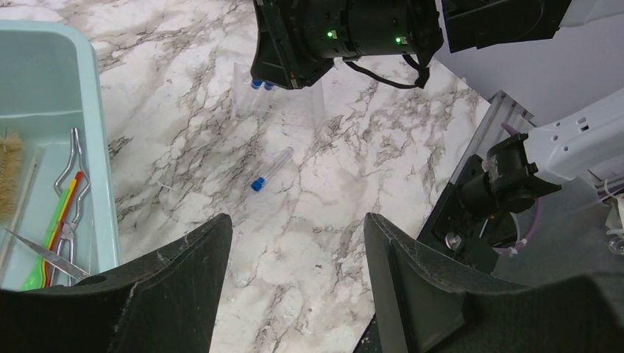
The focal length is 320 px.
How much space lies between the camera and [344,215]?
1.464 feet

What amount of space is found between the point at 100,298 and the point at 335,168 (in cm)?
42.7

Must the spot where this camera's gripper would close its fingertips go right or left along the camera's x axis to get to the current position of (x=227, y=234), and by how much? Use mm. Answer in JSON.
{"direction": "left", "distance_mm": 32}

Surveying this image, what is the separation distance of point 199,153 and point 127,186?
0.301 feet

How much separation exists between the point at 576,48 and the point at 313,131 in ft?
1.639

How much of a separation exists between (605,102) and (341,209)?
12.52 inches

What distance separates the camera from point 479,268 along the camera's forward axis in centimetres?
47.9

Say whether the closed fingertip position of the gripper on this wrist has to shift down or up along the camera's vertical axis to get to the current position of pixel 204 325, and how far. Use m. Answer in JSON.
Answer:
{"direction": "down", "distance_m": 0.031}

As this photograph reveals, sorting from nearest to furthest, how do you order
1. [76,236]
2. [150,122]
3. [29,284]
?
1. [29,284]
2. [76,236]
3. [150,122]

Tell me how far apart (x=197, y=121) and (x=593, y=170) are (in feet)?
2.592

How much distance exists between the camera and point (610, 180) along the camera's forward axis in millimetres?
649

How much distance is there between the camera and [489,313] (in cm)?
5.0

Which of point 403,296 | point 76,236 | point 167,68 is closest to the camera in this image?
point 403,296

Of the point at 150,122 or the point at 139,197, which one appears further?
the point at 150,122

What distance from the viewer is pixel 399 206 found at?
1.586 ft

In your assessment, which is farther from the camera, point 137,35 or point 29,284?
point 137,35

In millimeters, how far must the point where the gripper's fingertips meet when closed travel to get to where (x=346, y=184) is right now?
325

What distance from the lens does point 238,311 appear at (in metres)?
0.354

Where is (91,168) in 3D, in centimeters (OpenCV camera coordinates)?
(-16.2, -0.9, 22.8)

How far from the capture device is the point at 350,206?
0.456m

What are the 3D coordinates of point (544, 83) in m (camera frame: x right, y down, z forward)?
(0.457, -0.192, 0.626)

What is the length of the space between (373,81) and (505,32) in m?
0.381

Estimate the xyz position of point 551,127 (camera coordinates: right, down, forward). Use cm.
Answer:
(28.4, -6.3, 37.9)

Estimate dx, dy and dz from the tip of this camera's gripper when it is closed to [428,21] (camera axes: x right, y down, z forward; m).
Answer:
(0.091, -0.136, 0.084)

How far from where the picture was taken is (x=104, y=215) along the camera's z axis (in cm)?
21.8

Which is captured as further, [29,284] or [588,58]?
[588,58]

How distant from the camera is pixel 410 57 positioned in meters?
0.269
